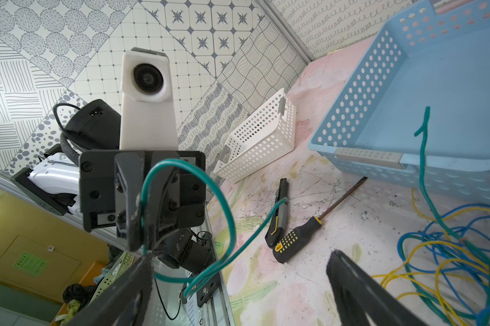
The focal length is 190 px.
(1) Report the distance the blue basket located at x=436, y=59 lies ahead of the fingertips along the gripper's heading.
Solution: 0.289 m
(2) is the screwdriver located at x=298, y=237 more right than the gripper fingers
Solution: Yes
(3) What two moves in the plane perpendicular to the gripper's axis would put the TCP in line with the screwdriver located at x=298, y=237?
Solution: Right 0.093 m, then down 0.156 m
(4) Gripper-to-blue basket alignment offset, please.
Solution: Right 0.329 m, then up 0.082 m
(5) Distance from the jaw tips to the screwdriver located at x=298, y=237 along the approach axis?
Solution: 0.152 m
